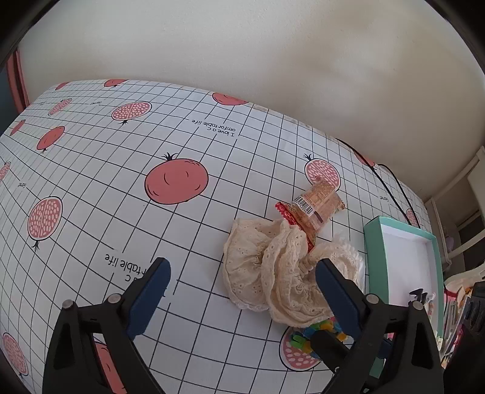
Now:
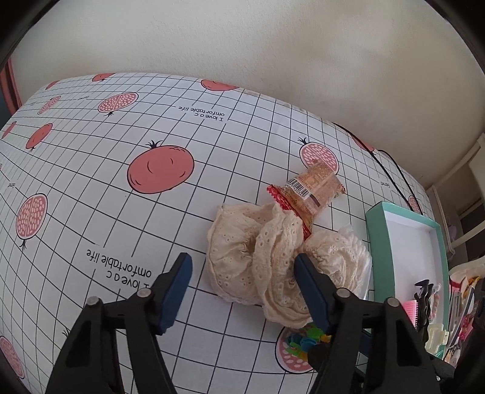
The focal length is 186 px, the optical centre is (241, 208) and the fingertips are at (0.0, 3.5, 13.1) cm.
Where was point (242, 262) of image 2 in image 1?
[254, 272]
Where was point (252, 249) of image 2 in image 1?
[261, 260]
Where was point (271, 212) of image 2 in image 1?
[279, 228]
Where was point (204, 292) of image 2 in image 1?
[218, 296]
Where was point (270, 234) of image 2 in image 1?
[275, 247]
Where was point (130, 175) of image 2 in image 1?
[147, 186]
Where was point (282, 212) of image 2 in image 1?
[288, 227]
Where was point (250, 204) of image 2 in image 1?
[261, 219]
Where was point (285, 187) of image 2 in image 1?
[291, 204]
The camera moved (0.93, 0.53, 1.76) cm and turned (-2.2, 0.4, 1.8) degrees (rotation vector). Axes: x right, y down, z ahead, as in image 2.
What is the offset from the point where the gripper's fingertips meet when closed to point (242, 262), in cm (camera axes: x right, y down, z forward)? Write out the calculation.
Same point in image 1: (254, 272)
Lens distortion: small
Without the rotation = (254, 272) rotated by (2.2, -0.4, -1.8) degrees = (254, 264)
Parallax in x = 254 - 242 = 12 px
Pixels from centre = 254 - 241 = 13 px
Depth = (focal length * move right - pixels from centre * move ahead) / parallax = (186 * 0.93 - 13 * 1.76) / 12 = (172.98 - 22.88) / 12 = 150.1 / 12 = 12.5 cm
Right of the camera = (x - centre x) * depth / focal length = (242 - 241) * 12.5 / 186 = 0.1 cm
Down from the camera = (y - centre y) * depth / focal length = (262 - 208) * 12.5 / 186 = 3.6 cm
From the fingertips = (right, down, depth) - fingertips = (0.1, 3.6, 12.5) - (0.0, 3.5, 13.1) = (0.1, 0.1, -0.6) cm
Is that point where the fingertips would close? yes
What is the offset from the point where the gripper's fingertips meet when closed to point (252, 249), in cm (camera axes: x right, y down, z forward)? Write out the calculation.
Same point in image 1: (261, 260)
Lens distortion: too large to triangulate
Estimated depth ≈ 12.5 cm
Right of the camera = (x - centre x) * depth / focal length = (252 - 241) * 12.5 / 186 = 0.7 cm
Down from the camera = (y - centre y) * depth / focal length = (249 - 208) * 12.5 / 186 = 2.8 cm
From the fingertips = (right, down, depth) - fingertips = (0.7, 2.8, 12.5) - (0.0, 3.5, 13.1) = (0.7, -0.7, -0.6) cm
Is that point where the fingertips would close? yes
